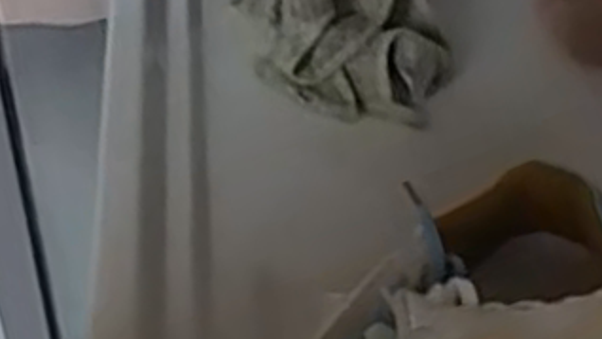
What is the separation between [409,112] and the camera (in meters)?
0.74

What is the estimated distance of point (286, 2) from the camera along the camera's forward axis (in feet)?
2.46

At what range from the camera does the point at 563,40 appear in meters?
0.80

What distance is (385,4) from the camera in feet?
2.52

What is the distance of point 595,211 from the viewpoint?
0.58 m
